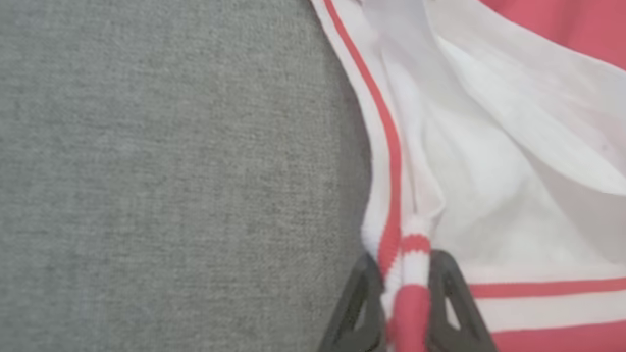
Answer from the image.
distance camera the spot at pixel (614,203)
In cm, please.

12.5

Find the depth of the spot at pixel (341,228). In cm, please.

13.3

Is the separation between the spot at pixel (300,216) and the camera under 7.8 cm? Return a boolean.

false

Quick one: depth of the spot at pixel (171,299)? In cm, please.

11.5

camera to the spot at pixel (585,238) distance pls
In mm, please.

129

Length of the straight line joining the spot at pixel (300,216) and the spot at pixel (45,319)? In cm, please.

5.9

